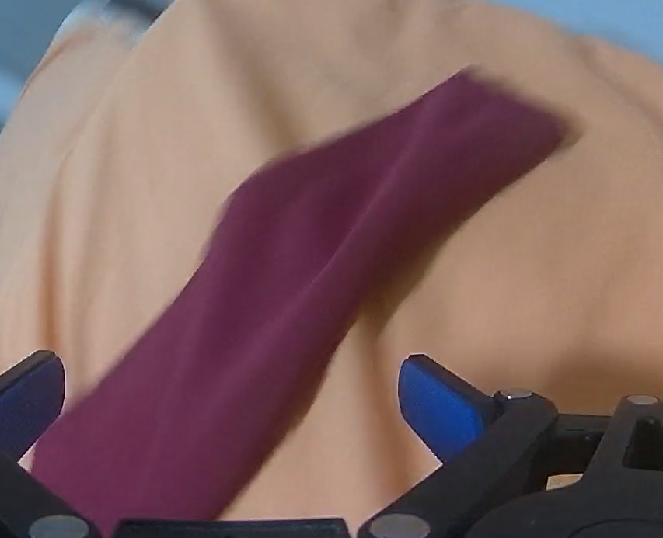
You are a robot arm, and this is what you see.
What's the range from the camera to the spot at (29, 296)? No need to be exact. The depth at the spot at (29, 296) is 0.44 m.
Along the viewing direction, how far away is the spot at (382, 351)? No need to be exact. Along the camera's viewing axis, the spot at (382, 351) is 0.23 m out.
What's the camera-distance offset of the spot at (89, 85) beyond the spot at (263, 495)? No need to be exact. Subtracting the depth of the spot at (263, 495) from that of the spot at (89, 85) gives 0.65 m.
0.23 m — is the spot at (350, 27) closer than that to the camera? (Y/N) N
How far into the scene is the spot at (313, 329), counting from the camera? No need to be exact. The distance between the lens and the spot at (313, 329) is 0.25 m.
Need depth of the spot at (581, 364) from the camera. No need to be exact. From the viewpoint of this photo, the spot at (581, 364) is 0.20 m away.
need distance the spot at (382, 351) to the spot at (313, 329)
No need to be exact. The spot at (313, 329) lies at a distance from the spot at (382, 351) of about 0.03 m.
